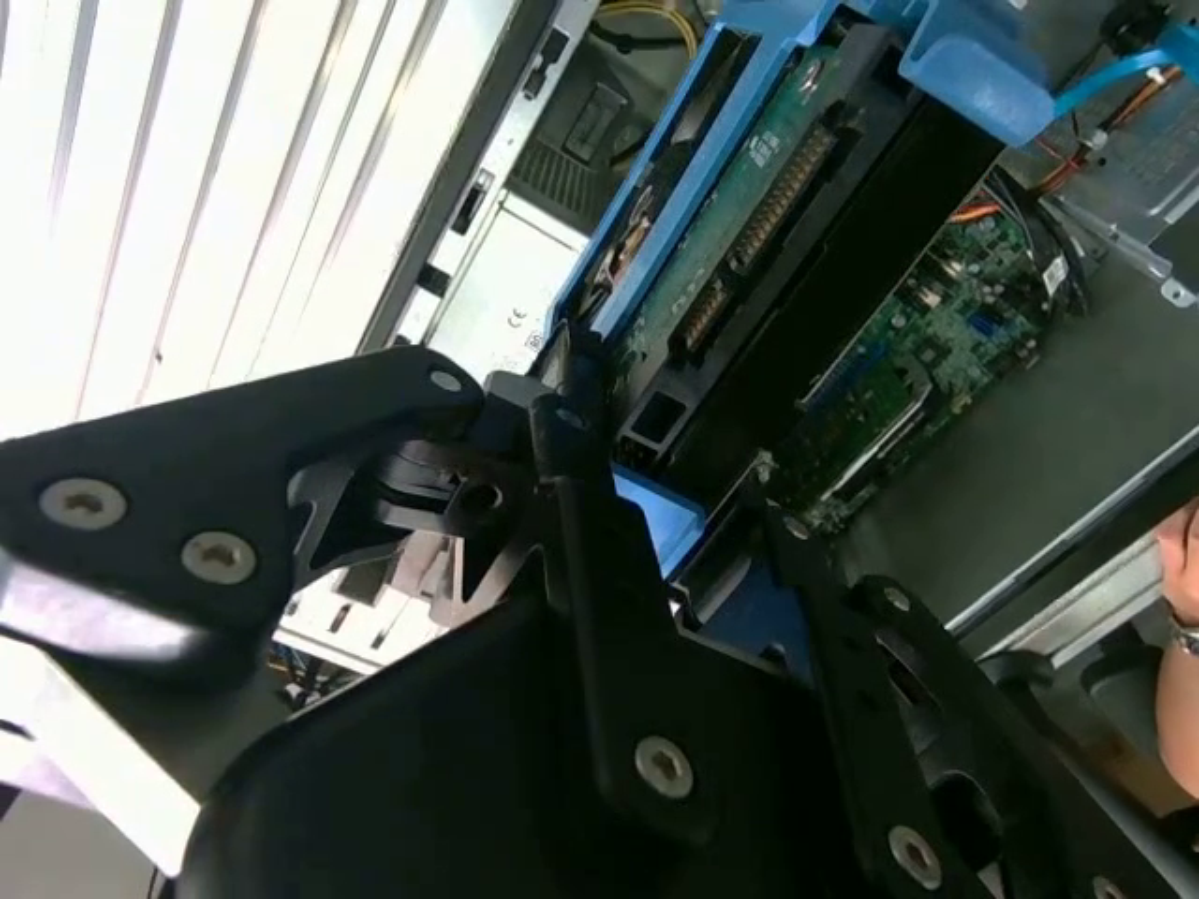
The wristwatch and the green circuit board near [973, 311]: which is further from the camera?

The wristwatch

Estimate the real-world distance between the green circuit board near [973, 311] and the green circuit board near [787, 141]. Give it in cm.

Approx. 39.8 cm

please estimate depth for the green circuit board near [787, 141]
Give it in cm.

Approx. 11.4 cm

